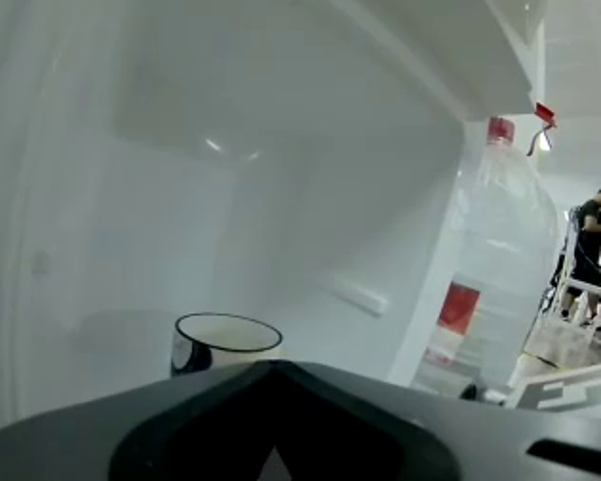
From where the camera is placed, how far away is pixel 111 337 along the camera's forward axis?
22.6cm

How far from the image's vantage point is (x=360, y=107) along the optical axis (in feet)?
0.665

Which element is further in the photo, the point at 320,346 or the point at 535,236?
the point at 535,236

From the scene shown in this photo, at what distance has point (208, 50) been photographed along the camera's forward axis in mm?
161

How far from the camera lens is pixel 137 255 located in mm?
227

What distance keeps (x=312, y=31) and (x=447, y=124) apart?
11.5 cm

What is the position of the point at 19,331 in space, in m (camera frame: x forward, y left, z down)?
(0.087, 0.117, 0.041)

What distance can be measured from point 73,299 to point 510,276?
0.469 metres

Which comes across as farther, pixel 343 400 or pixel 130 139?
pixel 130 139

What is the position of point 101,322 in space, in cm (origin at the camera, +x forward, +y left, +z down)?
(21.9, 17.6, 7.6)

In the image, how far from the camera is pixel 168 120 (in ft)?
0.704

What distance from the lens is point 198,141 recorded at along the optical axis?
0.766 feet

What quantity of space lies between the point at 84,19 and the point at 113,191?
158 millimetres

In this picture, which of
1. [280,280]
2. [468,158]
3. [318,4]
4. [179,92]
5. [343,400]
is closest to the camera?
[343,400]

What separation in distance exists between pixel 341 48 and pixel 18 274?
0.187 m

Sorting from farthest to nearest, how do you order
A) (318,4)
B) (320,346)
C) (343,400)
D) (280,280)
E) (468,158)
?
(280,280), (320,346), (468,158), (318,4), (343,400)

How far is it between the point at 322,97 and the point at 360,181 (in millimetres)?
82

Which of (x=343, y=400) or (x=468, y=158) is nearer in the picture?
(x=343, y=400)

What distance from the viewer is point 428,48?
0.144 metres

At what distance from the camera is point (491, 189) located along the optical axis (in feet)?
1.063

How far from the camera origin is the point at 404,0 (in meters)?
0.118

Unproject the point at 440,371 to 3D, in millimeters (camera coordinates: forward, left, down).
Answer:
(333, -177, 165)
